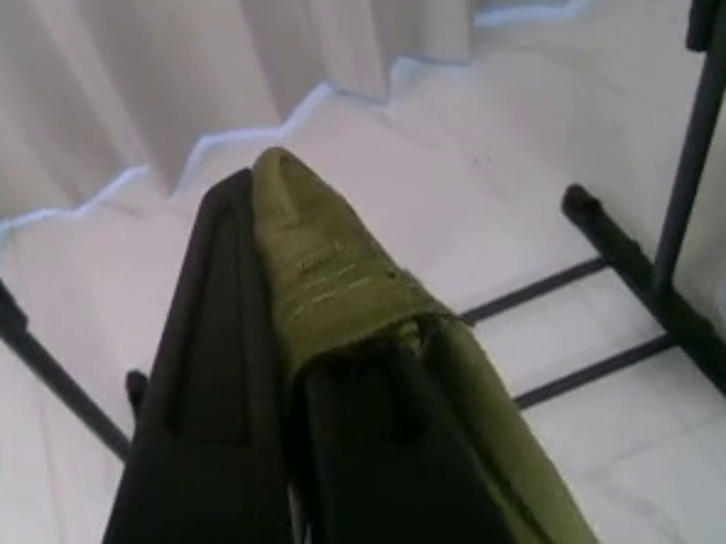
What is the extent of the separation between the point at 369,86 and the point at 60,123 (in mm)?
557

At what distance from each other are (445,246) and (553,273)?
0.159 meters

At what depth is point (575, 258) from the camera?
1.236m

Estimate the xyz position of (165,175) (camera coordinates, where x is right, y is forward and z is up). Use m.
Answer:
(-0.351, 1.384, 0.174)

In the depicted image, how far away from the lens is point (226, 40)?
1285 mm

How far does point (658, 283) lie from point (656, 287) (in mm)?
13

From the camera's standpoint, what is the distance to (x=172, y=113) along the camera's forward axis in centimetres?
135.3

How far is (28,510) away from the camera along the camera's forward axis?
43.29 inches

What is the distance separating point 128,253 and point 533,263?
661 millimetres

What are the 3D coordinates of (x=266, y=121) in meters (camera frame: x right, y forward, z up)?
(-0.176, 1.440, 0.277)

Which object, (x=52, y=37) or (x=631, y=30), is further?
(x=631, y=30)

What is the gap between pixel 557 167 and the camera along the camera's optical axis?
1.338 meters

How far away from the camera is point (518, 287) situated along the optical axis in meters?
1.220

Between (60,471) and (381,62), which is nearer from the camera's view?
(60,471)

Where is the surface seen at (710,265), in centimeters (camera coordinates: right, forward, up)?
(46.8, 120.9, 1.2)

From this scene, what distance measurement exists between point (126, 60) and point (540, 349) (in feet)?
2.498

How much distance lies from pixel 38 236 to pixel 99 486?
1.731 feet

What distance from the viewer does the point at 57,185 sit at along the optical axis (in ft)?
4.461

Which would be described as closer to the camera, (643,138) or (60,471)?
(60,471)

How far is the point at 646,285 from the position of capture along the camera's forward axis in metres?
1.171

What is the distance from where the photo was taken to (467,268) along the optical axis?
1249 millimetres
